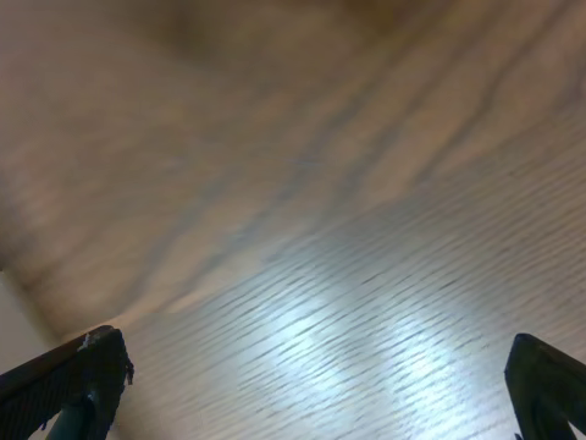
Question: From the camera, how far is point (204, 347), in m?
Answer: 0.214

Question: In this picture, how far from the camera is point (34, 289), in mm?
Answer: 212

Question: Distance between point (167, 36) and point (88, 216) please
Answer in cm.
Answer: 9.4

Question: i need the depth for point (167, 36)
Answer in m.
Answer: 0.168

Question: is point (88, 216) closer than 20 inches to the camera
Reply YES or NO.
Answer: YES.

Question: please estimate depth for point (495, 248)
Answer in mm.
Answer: 182

